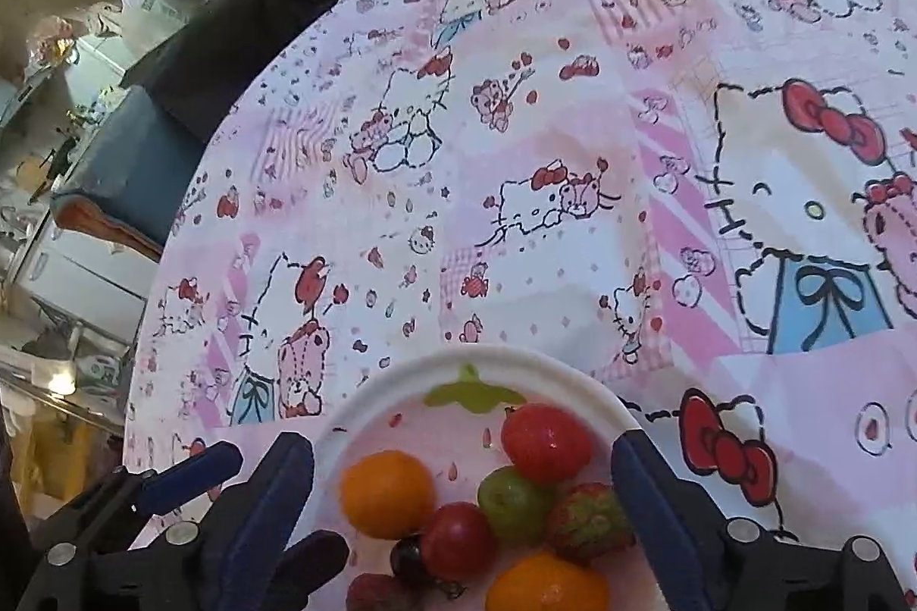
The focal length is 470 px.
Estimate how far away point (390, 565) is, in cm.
20.4
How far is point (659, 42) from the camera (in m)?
0.23
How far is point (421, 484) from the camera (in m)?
0.19
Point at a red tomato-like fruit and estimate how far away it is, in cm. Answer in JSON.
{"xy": [546, 441], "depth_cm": 16.2}
